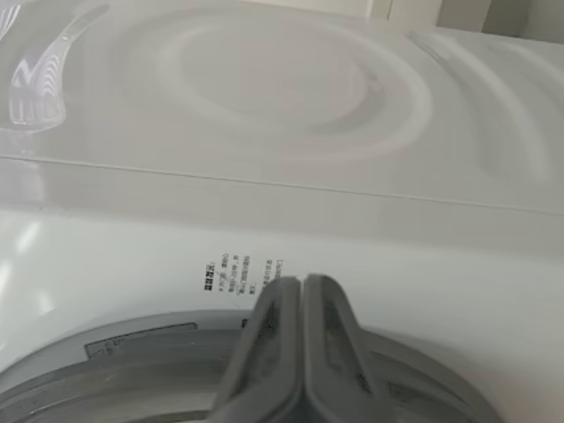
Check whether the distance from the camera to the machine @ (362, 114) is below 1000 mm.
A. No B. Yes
B
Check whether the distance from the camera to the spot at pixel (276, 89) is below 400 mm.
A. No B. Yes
A
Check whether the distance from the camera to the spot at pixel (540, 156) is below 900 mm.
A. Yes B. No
A
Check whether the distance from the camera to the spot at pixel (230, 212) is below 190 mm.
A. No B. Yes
A
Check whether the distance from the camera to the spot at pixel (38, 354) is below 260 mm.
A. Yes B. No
B
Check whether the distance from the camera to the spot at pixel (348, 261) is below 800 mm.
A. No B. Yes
B
